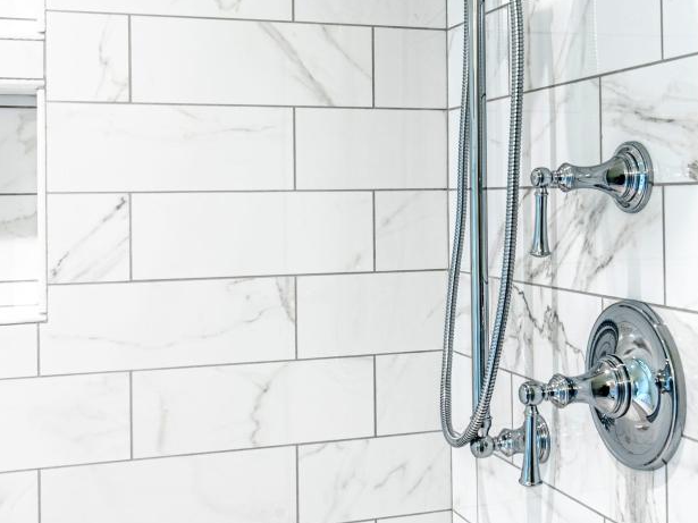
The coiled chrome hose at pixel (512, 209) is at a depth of 1.35 m.
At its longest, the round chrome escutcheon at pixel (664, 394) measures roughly 0.16 m.
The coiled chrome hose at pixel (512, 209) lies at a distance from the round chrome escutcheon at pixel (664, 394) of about 0.23 m.
